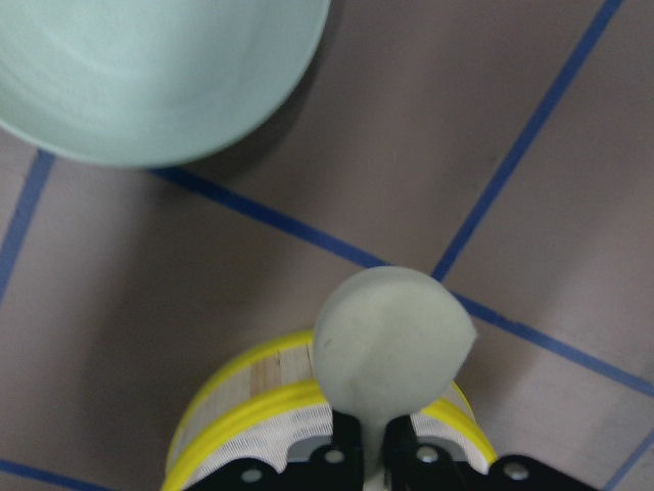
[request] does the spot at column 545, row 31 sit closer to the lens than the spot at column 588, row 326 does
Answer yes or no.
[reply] yes
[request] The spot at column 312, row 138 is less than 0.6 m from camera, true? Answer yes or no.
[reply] yes
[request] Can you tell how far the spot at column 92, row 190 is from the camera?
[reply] Measured from the camera, the spot at column 92, row 190 is 0.267 m away.
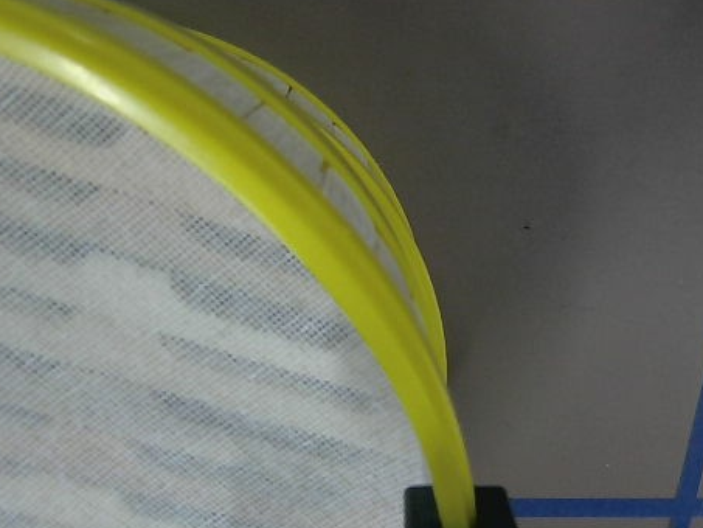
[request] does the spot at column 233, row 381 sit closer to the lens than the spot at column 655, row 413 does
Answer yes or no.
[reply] yes
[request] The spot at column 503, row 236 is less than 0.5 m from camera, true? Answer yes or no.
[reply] yes
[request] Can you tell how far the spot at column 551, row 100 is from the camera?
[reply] Measured from the camera, the spot at column 551, row 100 is 0.254 m away.
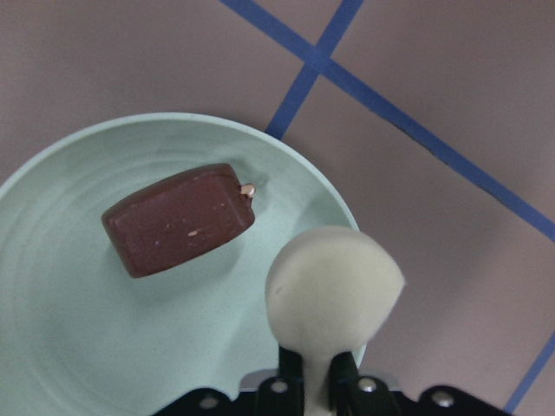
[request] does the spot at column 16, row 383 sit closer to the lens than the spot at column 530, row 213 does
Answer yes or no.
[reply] yes
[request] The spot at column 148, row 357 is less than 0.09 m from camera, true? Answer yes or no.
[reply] no
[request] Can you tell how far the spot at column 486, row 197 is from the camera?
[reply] Measured from the camera, the spot at column 486, row 197 is 0.248 m away.
